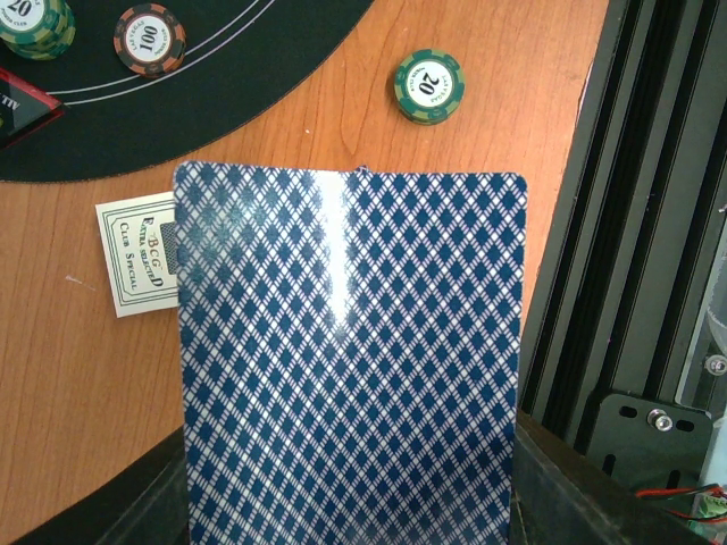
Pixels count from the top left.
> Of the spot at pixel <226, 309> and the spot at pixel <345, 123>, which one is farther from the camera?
the spot at pixel <345, 123>
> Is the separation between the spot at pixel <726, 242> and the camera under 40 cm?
yep
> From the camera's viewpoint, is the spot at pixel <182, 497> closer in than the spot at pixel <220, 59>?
yep
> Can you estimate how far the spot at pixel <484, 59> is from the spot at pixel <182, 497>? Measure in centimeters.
roughly 27.0 cm
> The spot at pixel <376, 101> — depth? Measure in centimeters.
roughly 26.2 cm
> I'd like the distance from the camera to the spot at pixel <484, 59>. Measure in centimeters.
roughly 26.0 cm
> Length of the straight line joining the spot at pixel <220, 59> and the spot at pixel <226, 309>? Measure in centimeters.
roughly 24.0 cm
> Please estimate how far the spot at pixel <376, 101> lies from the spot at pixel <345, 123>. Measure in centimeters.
roughly 2.2 cm
